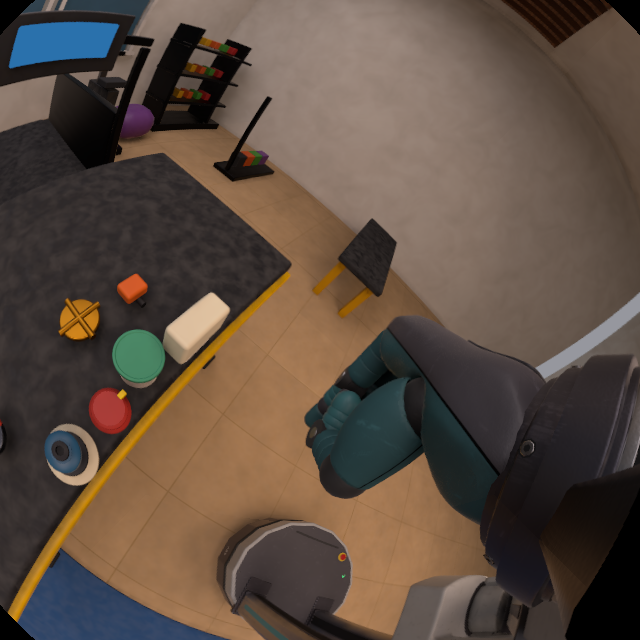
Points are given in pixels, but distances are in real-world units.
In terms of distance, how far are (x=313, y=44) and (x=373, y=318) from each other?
3.84 meters

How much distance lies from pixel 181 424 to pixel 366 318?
1.92 metres

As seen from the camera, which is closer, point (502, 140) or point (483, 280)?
point (502, 140)

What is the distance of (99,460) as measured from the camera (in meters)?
0.29

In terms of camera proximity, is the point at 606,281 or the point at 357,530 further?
the point at 606,281

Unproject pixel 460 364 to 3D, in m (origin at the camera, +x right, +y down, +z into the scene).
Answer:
(0.040, 0.013, 0.066)

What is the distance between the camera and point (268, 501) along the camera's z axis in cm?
107.8

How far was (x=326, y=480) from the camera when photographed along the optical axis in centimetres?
8.9

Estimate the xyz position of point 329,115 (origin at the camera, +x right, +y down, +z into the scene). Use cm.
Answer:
(12.7, -274.4, 270.8)

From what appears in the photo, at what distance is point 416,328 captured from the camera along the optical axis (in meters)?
0.10

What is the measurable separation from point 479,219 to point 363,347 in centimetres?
242.2

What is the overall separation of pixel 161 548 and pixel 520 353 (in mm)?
5126

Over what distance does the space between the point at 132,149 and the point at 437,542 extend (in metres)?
4.67

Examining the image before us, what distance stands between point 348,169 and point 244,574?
3.96 m

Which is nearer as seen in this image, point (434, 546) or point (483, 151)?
point (434, 546)

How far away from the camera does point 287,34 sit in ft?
6.64

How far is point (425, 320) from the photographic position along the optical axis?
0.11m

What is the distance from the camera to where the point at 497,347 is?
145.19 inches

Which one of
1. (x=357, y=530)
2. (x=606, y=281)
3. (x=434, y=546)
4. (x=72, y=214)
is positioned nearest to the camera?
(x=72, y=214)

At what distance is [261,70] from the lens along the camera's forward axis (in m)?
2.48

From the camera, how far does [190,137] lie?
2461 mm

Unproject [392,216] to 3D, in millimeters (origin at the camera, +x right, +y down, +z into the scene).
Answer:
(996, -1421, 3259)

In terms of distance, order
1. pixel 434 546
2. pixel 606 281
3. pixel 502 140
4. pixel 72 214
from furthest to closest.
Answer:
pixel 606 281 > pixel 502 140 > pixel 434 546 > pixel 72 214
